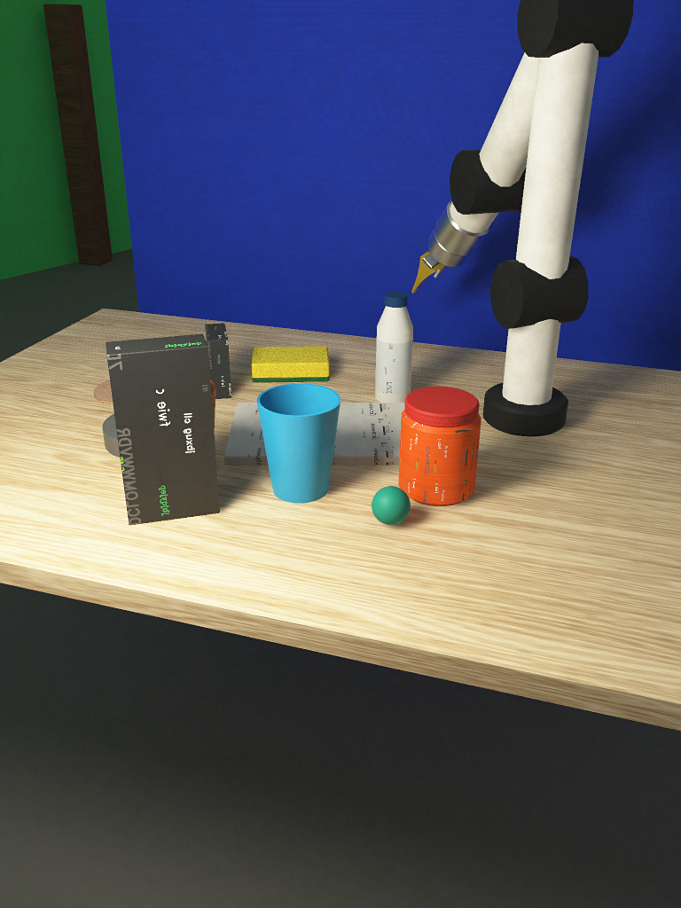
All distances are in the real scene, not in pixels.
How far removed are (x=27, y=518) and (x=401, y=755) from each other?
782mm

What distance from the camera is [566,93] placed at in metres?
0.880

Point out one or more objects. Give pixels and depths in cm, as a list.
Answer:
- box (164,426): 81.9 cm

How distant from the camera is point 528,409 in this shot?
3.399ft

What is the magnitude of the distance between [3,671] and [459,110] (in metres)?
1.259

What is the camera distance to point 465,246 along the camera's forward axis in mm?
1186

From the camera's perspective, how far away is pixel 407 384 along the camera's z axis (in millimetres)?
1131

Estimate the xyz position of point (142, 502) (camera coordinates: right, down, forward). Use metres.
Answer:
(-0.201, 0.049, 0.849)

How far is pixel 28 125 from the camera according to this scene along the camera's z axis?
379.9cm

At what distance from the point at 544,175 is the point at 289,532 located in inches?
18.95

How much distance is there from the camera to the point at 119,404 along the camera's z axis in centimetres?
79.7

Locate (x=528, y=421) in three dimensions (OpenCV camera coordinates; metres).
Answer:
(0.231, -0.040, 1.034)

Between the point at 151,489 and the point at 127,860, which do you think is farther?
the point at 127,860

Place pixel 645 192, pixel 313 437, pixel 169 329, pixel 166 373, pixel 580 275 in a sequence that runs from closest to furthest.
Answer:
pixel 166 373 → pixel 313 437 → pixel 580 275 → pixel 645 192 → pixel 169 329

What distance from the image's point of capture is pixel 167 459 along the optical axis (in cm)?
83.5

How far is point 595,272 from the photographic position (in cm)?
135.8

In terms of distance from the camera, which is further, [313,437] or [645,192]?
[645,192]

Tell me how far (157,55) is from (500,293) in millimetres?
809
